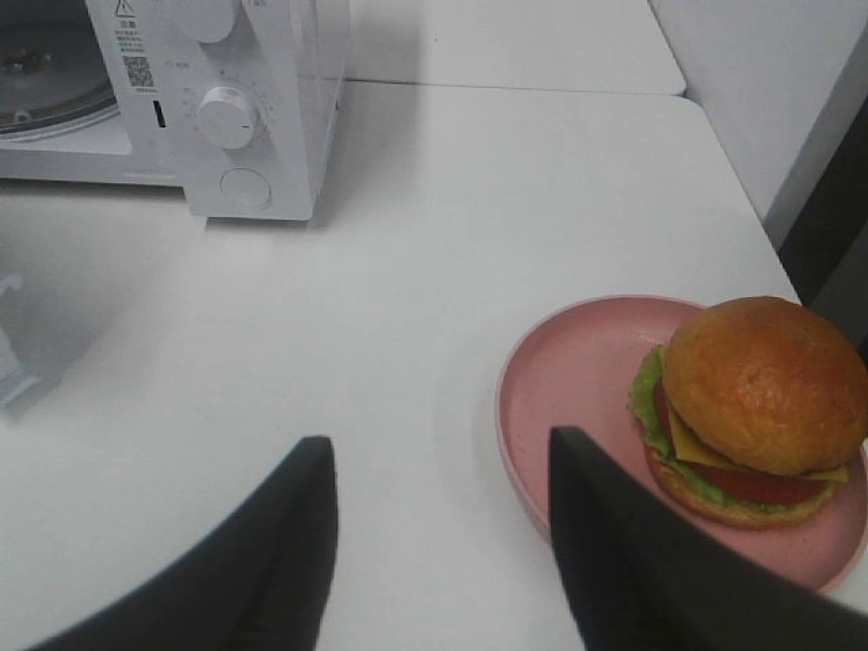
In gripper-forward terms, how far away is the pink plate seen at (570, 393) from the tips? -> About 27.2 cm
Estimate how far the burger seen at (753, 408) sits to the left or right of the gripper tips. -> 15.3 cm to the right
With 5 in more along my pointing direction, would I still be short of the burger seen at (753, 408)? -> Yes
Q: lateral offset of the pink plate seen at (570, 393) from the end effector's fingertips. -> 9.0 cm to the right
